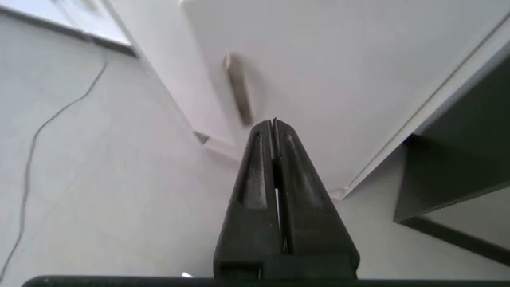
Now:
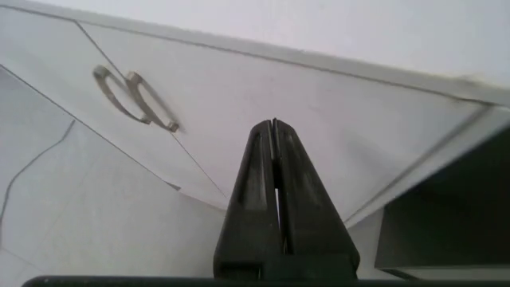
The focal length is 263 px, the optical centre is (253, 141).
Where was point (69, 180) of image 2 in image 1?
[94, 132]
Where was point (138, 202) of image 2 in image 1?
[163, 155]
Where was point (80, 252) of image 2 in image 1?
[106, 198]
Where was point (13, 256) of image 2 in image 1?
[42, 199]
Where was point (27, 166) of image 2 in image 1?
[52, 118]
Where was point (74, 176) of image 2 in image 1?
[99, 129]
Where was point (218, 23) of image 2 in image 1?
out of view
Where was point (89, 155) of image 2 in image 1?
[114, 110]
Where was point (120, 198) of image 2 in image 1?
[146, 151]
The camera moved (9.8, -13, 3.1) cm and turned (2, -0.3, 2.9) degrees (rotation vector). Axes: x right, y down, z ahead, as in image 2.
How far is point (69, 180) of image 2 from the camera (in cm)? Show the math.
In image 1: (94, 132)
Lens distortion: small
Corrected for the turn = (94, 132) rotated by (-2, 0.3, -2.9) degrees = (96, 149)
Shift in y = 149 − 180 = -31 px
Pixels from centre = 149 − 141 = 8 px
Depth = (focal length × move down − pixels from centre × move ahead) / shift = (263 × (-13) − 8 × 3.1) / (-31) = (-3419 − 24.8) / (-31) = -3443.8 / (-31) = 111.1 cm
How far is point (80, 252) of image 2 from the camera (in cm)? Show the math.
In image 1: (106, 198)
Lens distortion: small
Corrected for the turn = (106, 198) rotated by (-2, 0.3, -2.9) degrees = (110, 215)
Shift in y = 215 − 252 = -37 px
Pixels from centre = 215 − 141 = 74 px
Depth = (focal length × move down − pixels from centre × move ahead) / shift = (263 × (-13) − 74 × 3.1) / (-37) = (-3419 − 229.4) / (-37) = -3648.4 / (-37) = 98.6 cm
